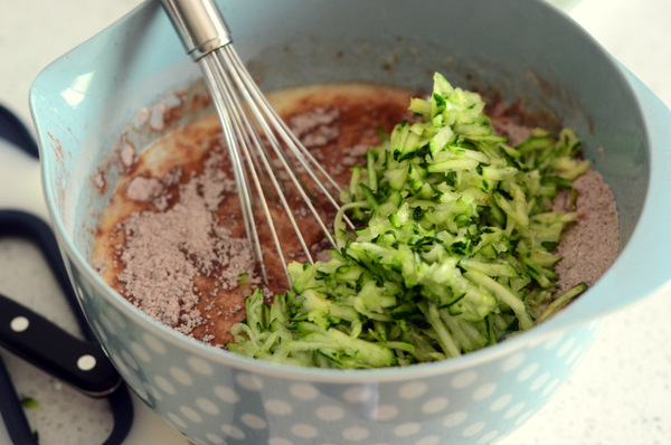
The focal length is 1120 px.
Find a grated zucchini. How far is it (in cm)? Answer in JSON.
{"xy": [429, 248], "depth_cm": 38.1}
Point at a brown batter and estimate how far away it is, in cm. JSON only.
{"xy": [205, 224], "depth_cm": 45.3}
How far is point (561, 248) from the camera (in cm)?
42.9
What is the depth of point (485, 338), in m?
0.38
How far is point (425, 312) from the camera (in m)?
0.38
